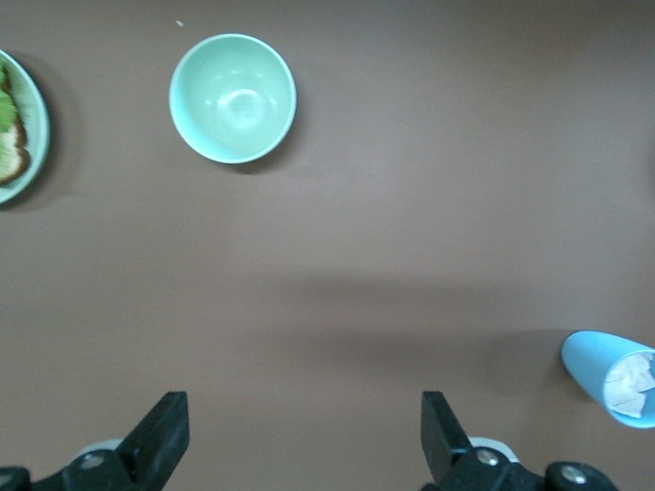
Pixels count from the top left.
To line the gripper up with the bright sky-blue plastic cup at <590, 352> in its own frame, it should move 11.3 in to the right and 2.8 in down.
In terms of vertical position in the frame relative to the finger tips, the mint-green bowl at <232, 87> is further up.
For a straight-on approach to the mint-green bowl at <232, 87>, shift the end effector 4.1 in to the left and 8.8 in up.
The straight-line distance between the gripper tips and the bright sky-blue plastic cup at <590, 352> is 15.4 in.
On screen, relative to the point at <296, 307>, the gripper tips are lower.
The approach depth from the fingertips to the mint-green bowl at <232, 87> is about 12.3 in.
